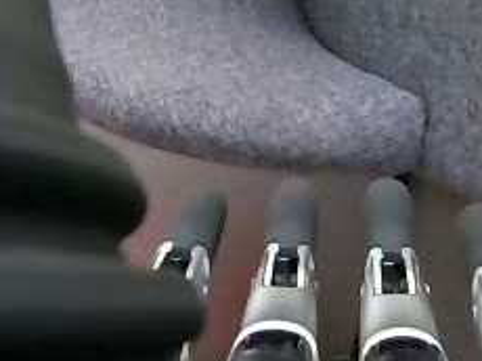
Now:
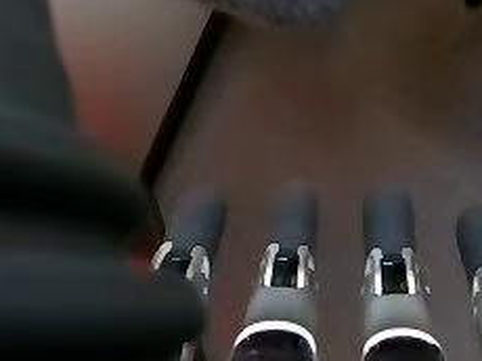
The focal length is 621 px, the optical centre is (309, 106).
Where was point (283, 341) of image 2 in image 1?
on the gripper
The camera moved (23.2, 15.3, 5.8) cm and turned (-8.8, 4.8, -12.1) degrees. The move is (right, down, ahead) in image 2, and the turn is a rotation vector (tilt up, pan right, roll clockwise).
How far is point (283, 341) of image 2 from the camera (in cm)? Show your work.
Match in image 1: it moves with the camera, so can't triangulate
Depth ≈ 9.9 cm
